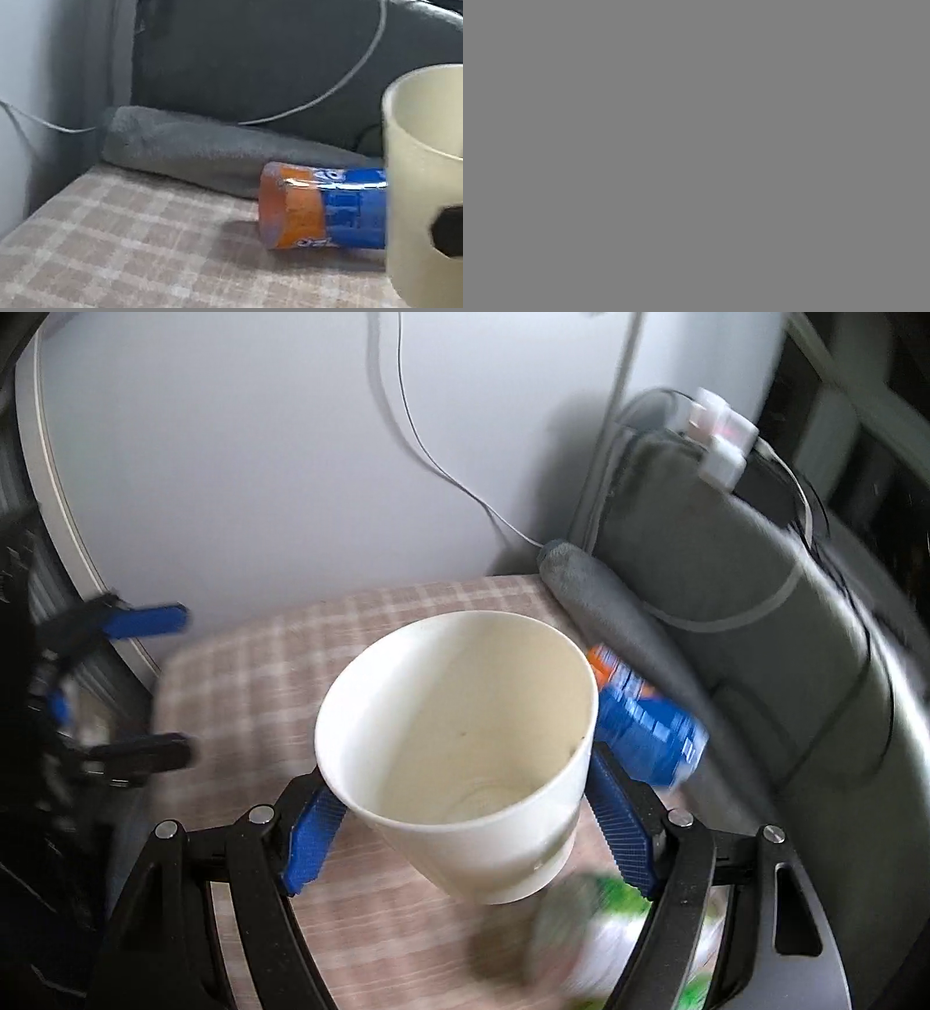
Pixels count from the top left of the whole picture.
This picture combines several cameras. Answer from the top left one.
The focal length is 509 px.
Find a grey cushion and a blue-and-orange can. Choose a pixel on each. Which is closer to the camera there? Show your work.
Grey cushion: at (290, 42), depth ≈ 42.7 cm
Blue-and-orange can: at (324, 206), depth ≈ 35.2 cm
Depths: 35.2 < 42.7
Closer: blue-and-orange can
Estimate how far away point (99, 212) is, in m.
0.39
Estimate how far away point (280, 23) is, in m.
0.42
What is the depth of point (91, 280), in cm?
32.8
